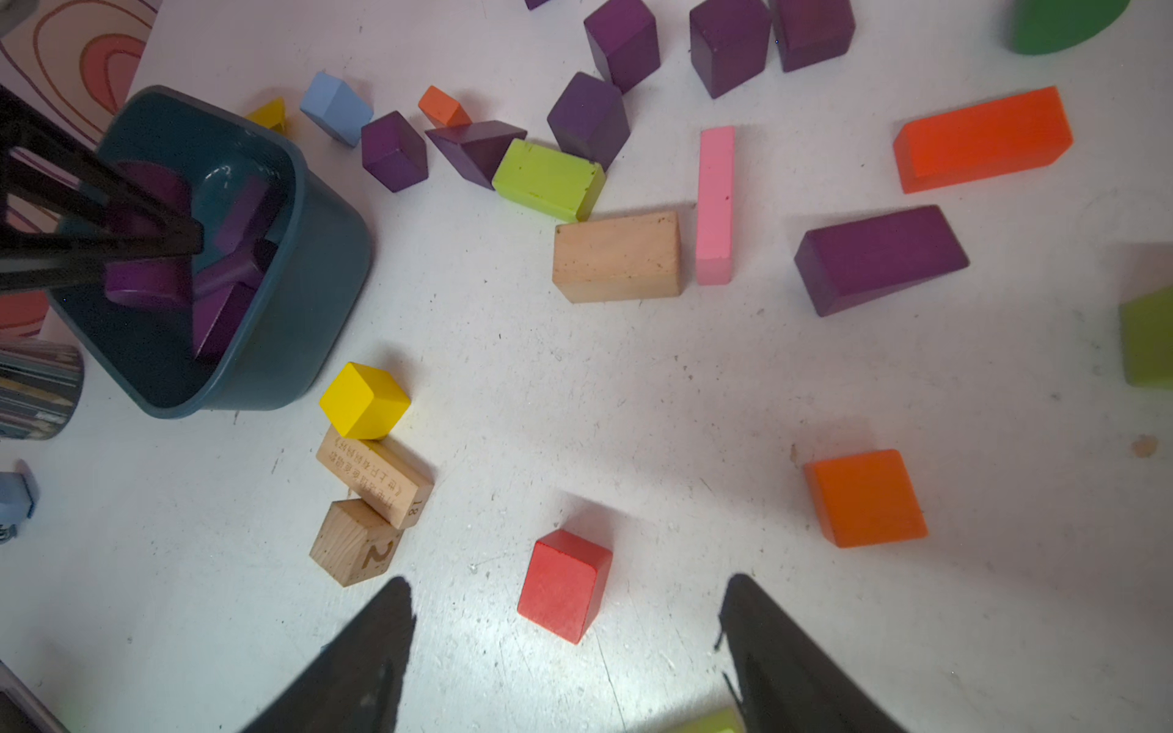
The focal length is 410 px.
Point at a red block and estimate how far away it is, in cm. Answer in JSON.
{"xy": [568, 563], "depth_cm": 17.7}
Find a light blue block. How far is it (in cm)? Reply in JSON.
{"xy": [336, 108], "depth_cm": 29.6}
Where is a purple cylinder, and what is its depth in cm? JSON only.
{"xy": [144, 283], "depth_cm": 21.0}
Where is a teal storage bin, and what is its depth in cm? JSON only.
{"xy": [173, 131], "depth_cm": 32.2}
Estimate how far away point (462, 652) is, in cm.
21.6
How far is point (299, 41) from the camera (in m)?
0.368
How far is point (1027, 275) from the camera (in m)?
0.168
